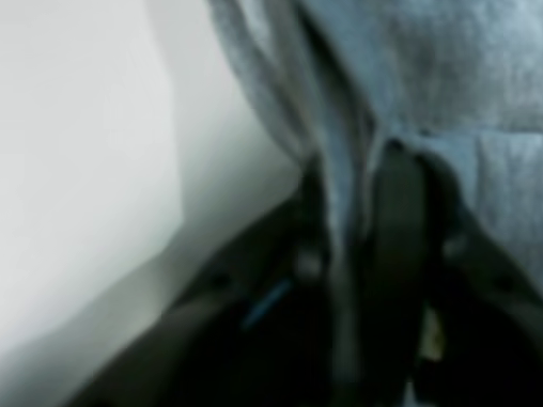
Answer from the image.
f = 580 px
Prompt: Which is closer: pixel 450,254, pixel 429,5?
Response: Pixel 450,254.

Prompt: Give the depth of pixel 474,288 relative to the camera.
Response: 81 millimeters.

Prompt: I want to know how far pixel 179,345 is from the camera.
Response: 76 millimeters.

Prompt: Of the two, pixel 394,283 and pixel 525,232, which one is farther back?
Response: Pixel 525,232.

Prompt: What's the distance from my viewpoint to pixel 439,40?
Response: 123 millimeters.

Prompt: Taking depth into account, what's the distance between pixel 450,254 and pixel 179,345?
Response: 43 millimeters.

